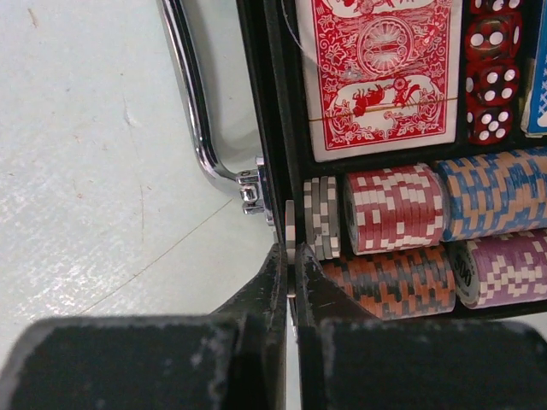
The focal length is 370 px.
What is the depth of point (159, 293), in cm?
22.6
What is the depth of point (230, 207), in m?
0.203
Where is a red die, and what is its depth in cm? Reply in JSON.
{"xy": [492, 38], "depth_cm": 14.6}
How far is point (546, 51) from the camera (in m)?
0.150
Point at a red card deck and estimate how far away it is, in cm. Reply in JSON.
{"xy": [381, 44], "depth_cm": 14.4}
